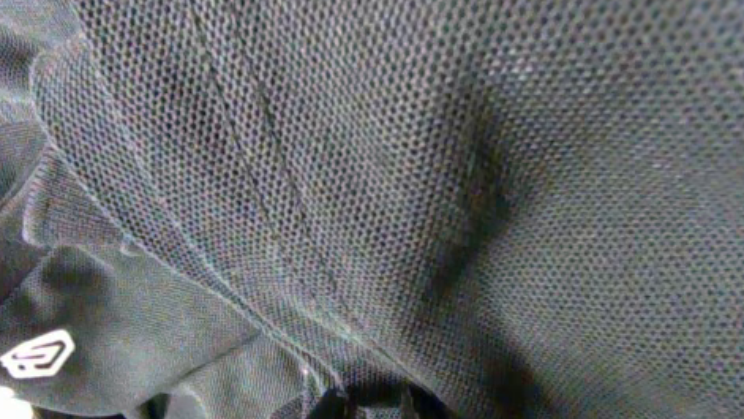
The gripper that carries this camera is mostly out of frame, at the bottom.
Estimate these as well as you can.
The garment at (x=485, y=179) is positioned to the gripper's right.
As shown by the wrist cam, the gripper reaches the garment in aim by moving up.
